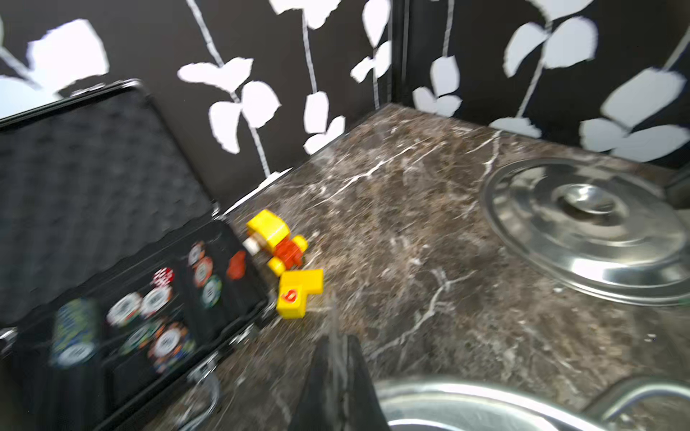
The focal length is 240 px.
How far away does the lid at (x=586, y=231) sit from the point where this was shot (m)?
0.329 m
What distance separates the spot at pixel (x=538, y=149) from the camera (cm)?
47.4 cm
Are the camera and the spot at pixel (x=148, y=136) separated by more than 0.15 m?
Yes
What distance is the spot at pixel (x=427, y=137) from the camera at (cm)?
56.2 cm
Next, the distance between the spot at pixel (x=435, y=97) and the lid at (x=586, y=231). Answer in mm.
490 mm
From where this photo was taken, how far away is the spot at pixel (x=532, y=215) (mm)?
369 mm
